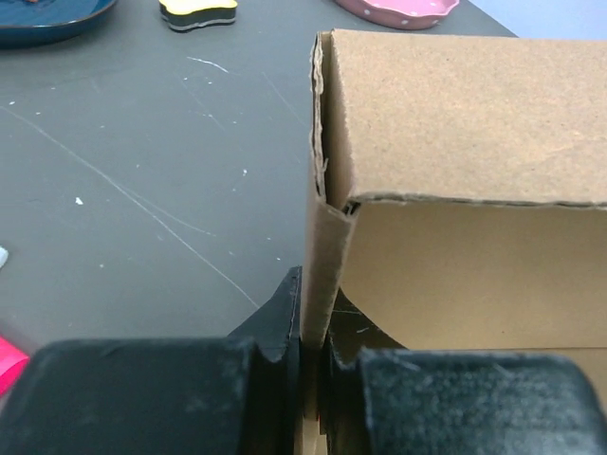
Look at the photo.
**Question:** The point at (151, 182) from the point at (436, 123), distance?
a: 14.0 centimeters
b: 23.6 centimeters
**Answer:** b

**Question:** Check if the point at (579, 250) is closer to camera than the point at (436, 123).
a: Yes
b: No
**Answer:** b

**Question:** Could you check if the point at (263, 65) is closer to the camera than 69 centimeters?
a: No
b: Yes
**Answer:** b

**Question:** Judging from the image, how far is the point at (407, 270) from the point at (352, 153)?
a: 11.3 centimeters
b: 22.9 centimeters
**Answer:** a

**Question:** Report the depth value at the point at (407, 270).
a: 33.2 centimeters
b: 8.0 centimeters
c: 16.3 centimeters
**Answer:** c

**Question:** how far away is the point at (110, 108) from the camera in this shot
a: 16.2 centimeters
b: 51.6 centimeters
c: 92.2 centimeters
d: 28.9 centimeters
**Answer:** d

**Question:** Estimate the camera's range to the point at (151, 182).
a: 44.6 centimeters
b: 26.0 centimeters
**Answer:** b

